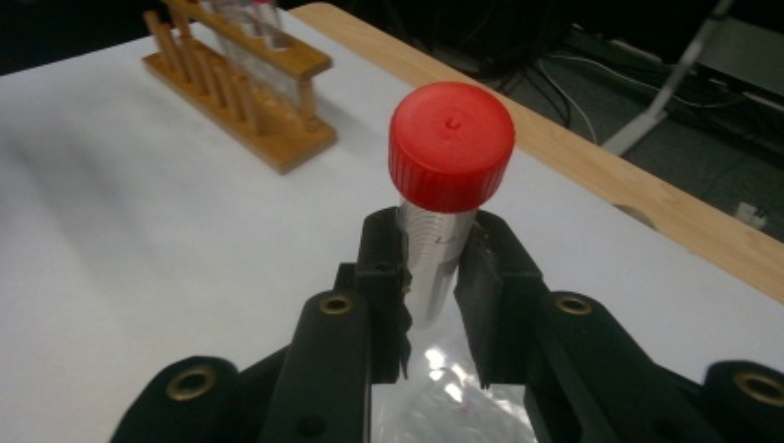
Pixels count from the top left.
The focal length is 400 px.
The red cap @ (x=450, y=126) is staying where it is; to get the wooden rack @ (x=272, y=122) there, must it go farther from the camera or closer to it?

closer

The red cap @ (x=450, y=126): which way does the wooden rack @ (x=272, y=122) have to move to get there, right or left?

right

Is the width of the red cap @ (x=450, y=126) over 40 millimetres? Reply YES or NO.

NO

